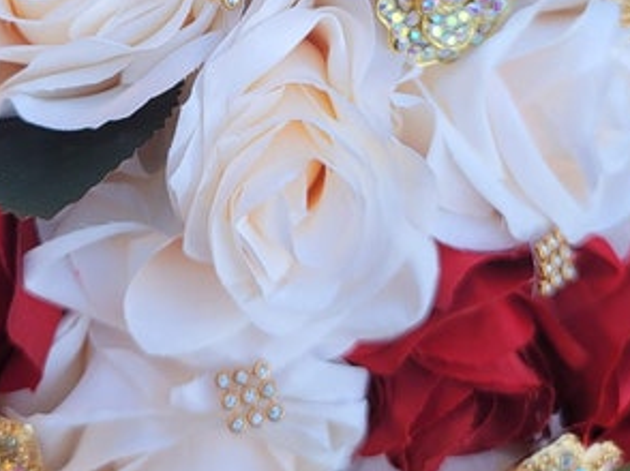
Q1. How far apart are the green leaf seen at (56, 159) and the bouquet of roses seen at (230, 54) in real space, point to point?
A1. approximately 0.045 m

Q2. Please report the distance between the lens and the green leaf seen at (56, 159).
A2. approximately 0.418 m

Q3. What depth does the camera see the red rose seen at (538, 356) at?
A3. approximately 0.453 m

Q4. Along the viewing direction, how far away is the ivory rose seen at (262, 193)?
A4. approximately 0.405 m

Q5. Can you estimate how far the ivory rose seen at (262, 193) is from the red rose seen at (538, 356)?
A5. approximately 0.090 m

Q6. depth of the bouquet of roses seen at (230, 54)
A6. approximately 0.406 m

